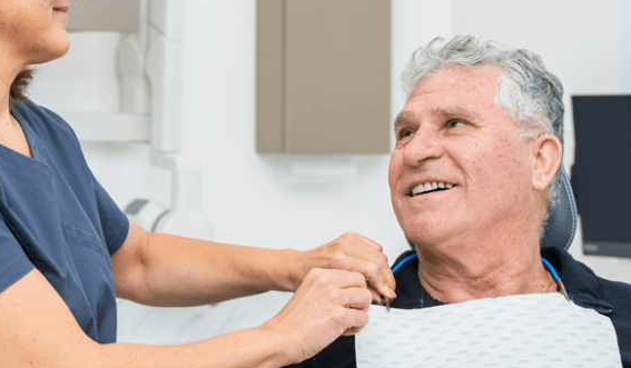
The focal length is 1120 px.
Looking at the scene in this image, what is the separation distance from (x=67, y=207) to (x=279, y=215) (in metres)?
2.11

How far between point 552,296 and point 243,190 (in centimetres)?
185

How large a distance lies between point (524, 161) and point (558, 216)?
194 mm

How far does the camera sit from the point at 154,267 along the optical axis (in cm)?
163

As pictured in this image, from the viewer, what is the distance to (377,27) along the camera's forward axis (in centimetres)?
340

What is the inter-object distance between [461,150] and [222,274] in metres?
0.39

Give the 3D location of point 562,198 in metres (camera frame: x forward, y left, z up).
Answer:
(1.85, -0.40, -0.02)

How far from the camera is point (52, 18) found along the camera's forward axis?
4.31 feet

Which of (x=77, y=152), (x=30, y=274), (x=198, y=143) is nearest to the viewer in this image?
(x=30, y=274)

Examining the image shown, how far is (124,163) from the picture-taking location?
10.3ft

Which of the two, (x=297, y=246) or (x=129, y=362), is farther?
(x=297, y=246)

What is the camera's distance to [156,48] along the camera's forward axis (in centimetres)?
301

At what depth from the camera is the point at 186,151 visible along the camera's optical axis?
3.22 metres

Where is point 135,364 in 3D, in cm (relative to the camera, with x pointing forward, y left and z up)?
(114, 18, -18)

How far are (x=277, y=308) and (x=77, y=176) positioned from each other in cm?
194

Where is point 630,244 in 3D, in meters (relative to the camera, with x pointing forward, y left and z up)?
(3.01, -0.83, -0.16)

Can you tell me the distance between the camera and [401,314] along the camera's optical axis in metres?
1.59

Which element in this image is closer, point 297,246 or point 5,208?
point 5,208

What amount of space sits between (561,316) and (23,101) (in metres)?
0.80

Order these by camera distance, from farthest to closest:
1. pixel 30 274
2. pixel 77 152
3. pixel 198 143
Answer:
pixel 198 143
pixel 77 152
pixel 30 274

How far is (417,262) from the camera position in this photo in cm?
174

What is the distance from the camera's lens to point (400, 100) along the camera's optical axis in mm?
3679

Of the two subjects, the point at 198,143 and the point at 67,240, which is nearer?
the point at 67,240
